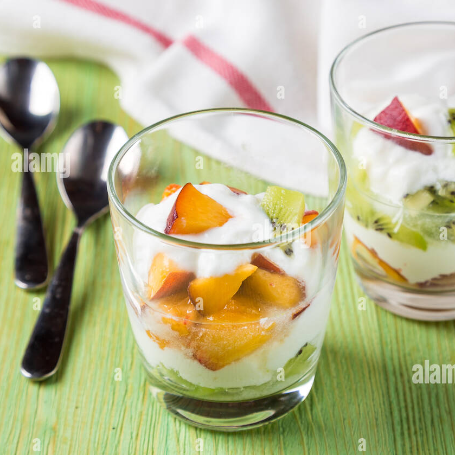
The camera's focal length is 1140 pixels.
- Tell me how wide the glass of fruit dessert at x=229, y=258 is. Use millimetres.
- Looks like 71 mm.
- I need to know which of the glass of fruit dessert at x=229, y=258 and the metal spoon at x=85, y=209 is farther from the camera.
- Probably the metal spoon.
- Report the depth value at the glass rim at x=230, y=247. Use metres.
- Estimated at 0.339 m.
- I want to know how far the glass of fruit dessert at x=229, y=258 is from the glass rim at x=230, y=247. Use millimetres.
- It comes to 10 mm.
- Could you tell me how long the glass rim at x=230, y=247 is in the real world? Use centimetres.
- About 7.5 cm.
